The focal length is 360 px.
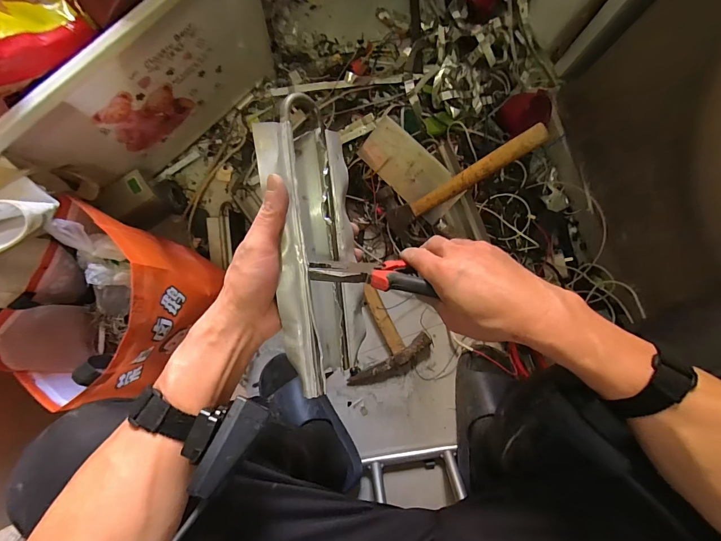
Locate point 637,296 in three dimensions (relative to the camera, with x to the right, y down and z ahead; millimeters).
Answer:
(472, 44, 609)

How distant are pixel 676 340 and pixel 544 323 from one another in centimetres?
16.0

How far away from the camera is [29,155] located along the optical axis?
1.687 ft

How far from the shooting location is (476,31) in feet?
2.304

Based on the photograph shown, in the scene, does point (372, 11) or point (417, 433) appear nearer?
point (417, 433)

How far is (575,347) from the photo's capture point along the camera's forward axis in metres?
0.271

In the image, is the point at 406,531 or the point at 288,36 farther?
the point at 288,36

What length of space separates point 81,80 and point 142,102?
0.363 feet

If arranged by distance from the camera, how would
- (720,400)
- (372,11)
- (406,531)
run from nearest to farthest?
(720,400) → (406,531) → (372,11)

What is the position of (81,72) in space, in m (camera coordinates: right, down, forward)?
(-0.360, -0.256, 0.462)

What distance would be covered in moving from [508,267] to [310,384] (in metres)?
0.216

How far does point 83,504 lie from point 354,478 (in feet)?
1.608

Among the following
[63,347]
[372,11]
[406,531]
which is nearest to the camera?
[406,531]

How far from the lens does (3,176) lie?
49.0cm

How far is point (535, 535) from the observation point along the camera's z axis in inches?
13.13

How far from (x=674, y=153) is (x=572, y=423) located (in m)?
0.414

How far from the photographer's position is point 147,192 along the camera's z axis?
0.684 metres

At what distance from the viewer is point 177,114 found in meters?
0.661

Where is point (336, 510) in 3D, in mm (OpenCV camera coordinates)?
(-24, 242, 361)

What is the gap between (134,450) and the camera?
258 millimetres

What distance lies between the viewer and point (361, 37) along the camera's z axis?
32.66 inches

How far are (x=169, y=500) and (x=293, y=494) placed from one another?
0.129 metres

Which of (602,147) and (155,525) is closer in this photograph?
(155,525)
